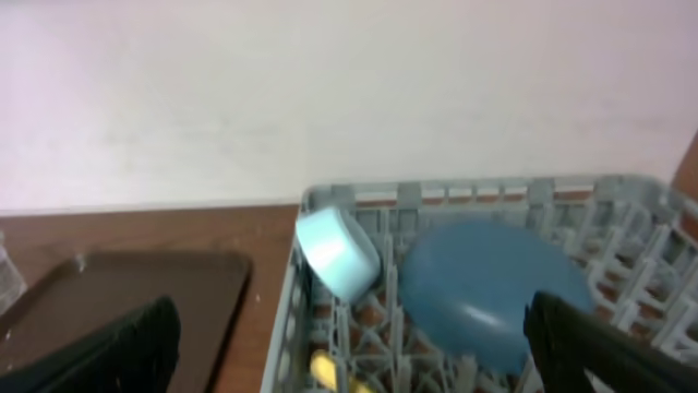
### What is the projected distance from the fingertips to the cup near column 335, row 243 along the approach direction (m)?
Looking down the gripper's axis, the fingertips are behind the cup near column 335, row 243 by 0.248 m.

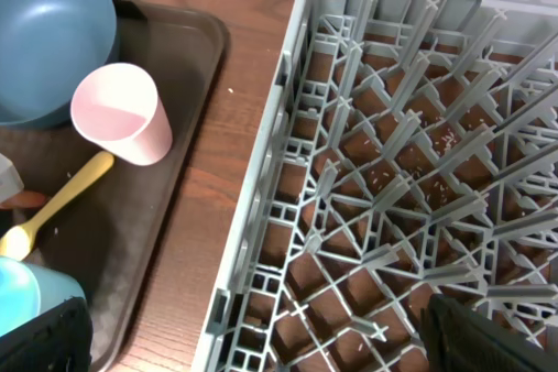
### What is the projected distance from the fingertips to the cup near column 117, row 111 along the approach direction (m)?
Looking down the gripper's axis, the fingertips are behind the cup near column 117, row 111 by 0.267 m.

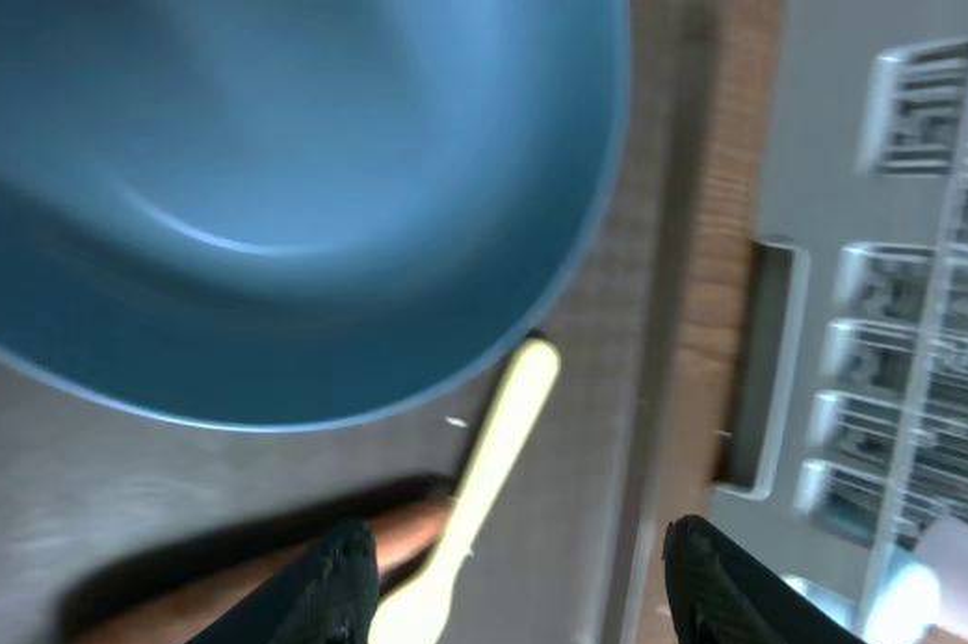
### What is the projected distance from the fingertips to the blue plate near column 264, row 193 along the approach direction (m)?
Looking down the gripper's axis, the fingertips are behind the blue plate near column 264, row 193 by 0.116 m.

